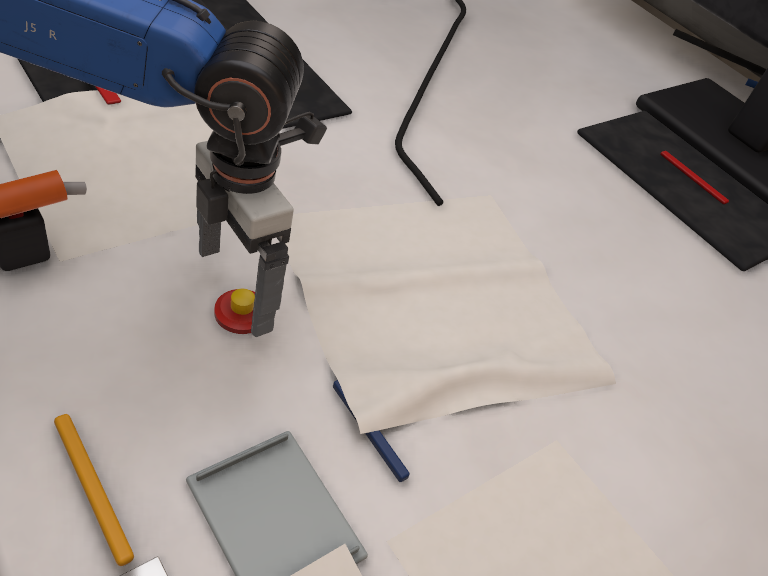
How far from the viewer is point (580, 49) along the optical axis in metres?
1.572

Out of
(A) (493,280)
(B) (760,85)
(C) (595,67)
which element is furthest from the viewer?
(C) (595,67)

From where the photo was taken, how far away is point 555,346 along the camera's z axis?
3.089 feet

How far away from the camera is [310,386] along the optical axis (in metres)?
0.829

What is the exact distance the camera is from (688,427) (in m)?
0.902

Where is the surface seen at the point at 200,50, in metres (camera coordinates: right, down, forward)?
(-0.156, -0.202, 0.610)

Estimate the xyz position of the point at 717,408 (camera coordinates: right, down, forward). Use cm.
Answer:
(43.4, 15.7, 93.4)

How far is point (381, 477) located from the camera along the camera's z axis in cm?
76.8

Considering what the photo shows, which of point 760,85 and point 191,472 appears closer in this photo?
point 191,472

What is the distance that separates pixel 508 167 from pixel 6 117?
773mm

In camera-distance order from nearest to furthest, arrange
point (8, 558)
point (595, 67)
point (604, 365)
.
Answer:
point (8, 558), point (604, 365), point (595, 67)

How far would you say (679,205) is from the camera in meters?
1.214

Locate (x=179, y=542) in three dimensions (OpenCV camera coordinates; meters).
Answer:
(-0.194, 0.241, 0.679)

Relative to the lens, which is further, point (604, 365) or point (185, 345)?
point (604, 365)

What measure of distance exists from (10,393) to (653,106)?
122.3cm

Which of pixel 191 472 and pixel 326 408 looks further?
pixel 326 408

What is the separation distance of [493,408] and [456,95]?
691mm

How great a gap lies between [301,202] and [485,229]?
0.917 ft

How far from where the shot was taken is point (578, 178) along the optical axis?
1.230 metres

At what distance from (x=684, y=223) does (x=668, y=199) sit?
5.0 cm

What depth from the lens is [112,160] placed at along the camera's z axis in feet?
3.304

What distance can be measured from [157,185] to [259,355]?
32.3cm

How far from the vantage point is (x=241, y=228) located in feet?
2.366
